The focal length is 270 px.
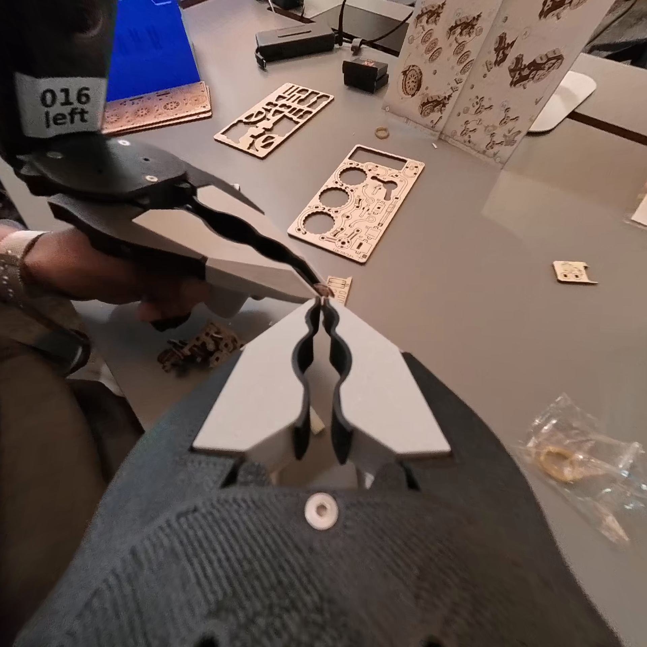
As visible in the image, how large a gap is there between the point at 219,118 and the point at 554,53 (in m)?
0.39

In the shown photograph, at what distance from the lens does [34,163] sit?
12.7cm

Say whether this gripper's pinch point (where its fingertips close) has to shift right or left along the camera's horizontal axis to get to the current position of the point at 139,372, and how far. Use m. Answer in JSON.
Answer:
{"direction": "left", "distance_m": 0.153}

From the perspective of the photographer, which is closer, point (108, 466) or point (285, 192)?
point (108, 466)

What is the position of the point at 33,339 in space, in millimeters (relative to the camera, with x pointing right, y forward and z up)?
(-1134, 1060, -61)

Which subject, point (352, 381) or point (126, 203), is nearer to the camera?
point (352, 381)

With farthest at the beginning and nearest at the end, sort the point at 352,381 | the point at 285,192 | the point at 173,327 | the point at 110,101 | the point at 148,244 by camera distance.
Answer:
the point at 110,101, the point at 285,192, the point at 173,327, the point at 148,244, the point at 352,381

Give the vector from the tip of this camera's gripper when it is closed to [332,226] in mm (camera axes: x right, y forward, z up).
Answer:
(10, 131, 86)

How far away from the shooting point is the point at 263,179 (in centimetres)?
32.7

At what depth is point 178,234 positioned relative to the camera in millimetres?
136

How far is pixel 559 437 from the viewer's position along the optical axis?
0.18 m

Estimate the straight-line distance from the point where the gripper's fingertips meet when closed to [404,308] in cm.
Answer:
11.2

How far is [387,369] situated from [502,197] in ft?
1.00

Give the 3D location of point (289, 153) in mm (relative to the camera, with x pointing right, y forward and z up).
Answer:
(-43, 347, 217)

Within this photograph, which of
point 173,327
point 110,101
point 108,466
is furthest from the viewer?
point 110,101

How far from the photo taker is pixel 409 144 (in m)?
0.34

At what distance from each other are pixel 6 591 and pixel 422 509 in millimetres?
203

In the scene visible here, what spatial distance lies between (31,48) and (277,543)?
7.51 inches

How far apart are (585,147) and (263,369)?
0.46m

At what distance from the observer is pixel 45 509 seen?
150 millimetres

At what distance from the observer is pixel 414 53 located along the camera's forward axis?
30.8 cm

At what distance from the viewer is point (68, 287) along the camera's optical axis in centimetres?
18.0

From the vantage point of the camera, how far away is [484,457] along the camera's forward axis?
0.06 metres

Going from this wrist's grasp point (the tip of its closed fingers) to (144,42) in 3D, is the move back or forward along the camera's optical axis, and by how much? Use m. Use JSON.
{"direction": "forward", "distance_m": 0.223}

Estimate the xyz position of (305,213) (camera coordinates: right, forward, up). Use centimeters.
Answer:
(-1.9, 29.4, 11.9)

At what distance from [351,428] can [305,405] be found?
14 millimetres

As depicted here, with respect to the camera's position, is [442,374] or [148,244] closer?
[148,244]
